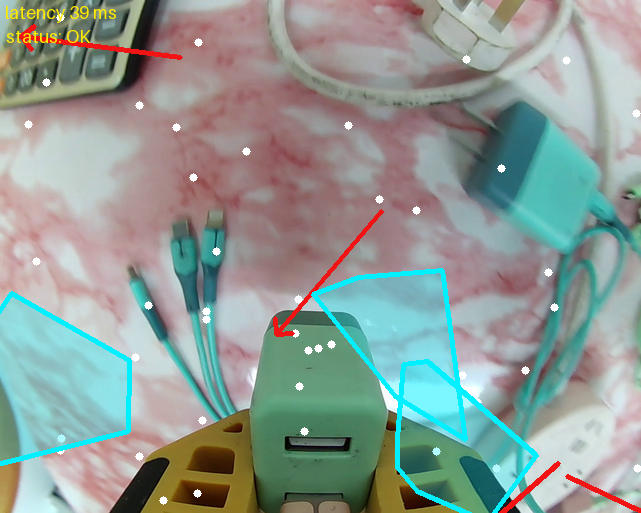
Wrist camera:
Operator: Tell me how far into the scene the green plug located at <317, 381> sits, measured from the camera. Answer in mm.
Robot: 61
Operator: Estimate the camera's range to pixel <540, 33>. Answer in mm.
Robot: 99
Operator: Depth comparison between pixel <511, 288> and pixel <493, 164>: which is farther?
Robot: pixel <511, 288>
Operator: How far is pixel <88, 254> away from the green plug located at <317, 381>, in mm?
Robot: 144
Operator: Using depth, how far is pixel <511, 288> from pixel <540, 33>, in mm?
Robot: 124
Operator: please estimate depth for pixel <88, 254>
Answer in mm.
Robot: 144
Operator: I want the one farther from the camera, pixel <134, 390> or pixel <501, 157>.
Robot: pixel <134, 390>
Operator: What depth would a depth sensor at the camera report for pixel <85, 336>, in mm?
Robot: 157
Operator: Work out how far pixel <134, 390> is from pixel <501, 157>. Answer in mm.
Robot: 206
